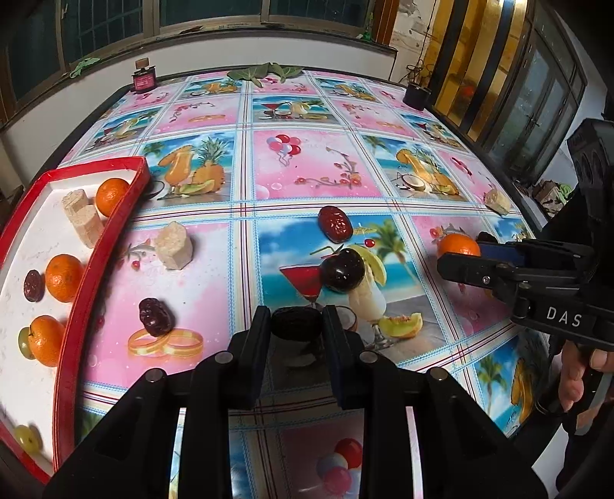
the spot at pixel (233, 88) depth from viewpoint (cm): 37.4
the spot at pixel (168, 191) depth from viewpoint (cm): 19.7
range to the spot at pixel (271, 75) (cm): 43.6
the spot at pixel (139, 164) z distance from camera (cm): 18.3
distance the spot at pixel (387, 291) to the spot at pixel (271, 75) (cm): 53.0
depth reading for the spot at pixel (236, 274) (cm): 15.8
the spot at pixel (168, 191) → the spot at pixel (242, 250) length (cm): 10.4
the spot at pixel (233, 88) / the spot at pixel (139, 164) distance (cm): 30.6
